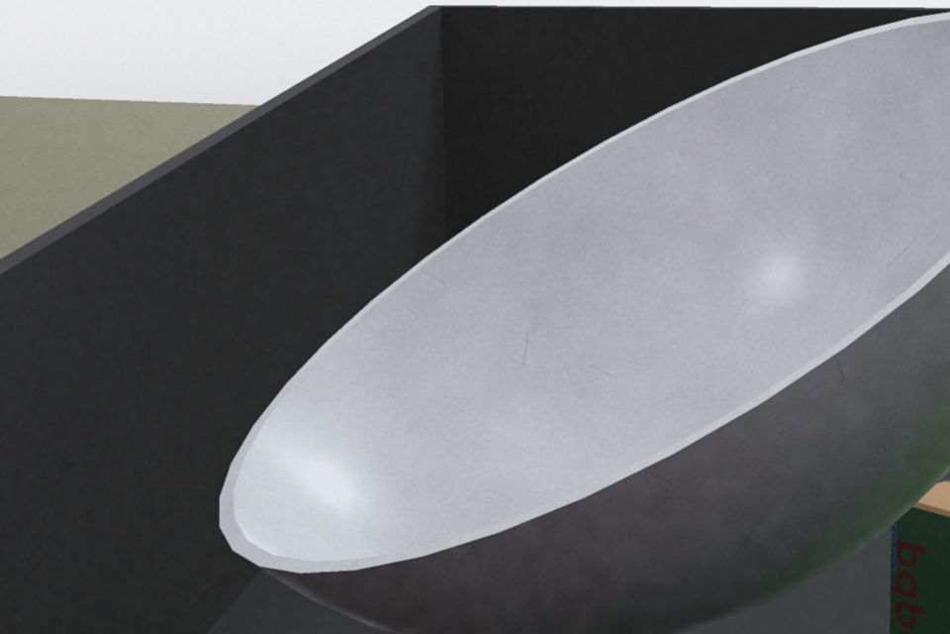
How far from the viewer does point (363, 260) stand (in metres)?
0.811

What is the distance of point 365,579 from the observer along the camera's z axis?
1.406ft

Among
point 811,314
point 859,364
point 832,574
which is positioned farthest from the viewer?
point 832,574

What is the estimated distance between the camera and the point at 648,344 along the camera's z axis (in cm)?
54.8

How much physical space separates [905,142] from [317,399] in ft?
0.408

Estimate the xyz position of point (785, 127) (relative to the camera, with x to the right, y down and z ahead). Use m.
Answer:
(0.062, -0.038, 0.544)

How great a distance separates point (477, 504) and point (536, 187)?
0.237ft

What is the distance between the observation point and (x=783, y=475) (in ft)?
1.342

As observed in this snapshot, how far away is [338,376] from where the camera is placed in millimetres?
536

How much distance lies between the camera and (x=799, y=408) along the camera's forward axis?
402 mm

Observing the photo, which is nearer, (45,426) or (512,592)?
(512,592)

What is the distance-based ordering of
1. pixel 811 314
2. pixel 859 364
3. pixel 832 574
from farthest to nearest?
pixel 832 574 > pixel 811 314 > pixel 859 364

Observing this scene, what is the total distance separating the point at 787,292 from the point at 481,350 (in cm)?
6.2

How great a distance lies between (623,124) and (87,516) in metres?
0.364

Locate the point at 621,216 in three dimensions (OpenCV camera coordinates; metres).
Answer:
(0.030, -0.021, 0.557)

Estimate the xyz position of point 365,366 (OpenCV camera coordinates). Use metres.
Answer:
(-0.022, 0.010, 0.540)

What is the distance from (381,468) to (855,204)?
0.106 m

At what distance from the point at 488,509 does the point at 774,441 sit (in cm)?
12.9

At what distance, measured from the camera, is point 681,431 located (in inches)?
20.94

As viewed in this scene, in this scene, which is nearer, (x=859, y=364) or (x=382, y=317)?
(x=859, y=364)

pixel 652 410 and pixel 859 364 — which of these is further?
pixel 652 410

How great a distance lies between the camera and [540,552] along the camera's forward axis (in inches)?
16.22

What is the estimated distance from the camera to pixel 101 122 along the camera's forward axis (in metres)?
5.547
